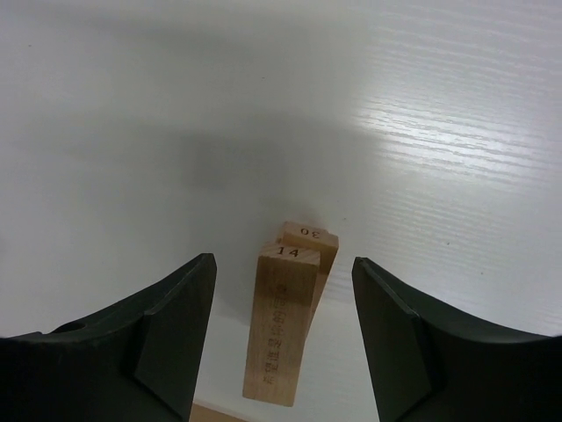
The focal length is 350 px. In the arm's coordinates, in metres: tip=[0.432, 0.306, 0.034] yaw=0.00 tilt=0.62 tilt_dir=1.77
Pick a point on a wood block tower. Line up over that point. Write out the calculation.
Wood block tower: pixel (281, 343)
Spot straight below the gripper: (280, 265)
Gap right in the picture ≈ 0.001 m
Gap up in the picture ≈ -0.032 m
Picture right, in the arm's axes = (cos(yaw), sin(yaw)) = (cos(0.00), sin(0.00)) = (1.000, 0.000)
Picture up, in the arm's axes = (-sin(yaw), cos(yaw)) = (0.000, 1.000)
Move = gap right × picture right + gap up × picture up = 0.001 × (1.000, 0.000) + (-0.032) × (0.000, 1.000) = (0.001, -0.032) m
Target = tip + move = (0.432, 0.306) + (0.001, -0.032) = (0.433, 0.274) m
Distance to move = √(0.001² + (-0.032)²) = 0.032 m
Lined up already (within 0.02 m)? 0.032 ≥ 0.02, so no
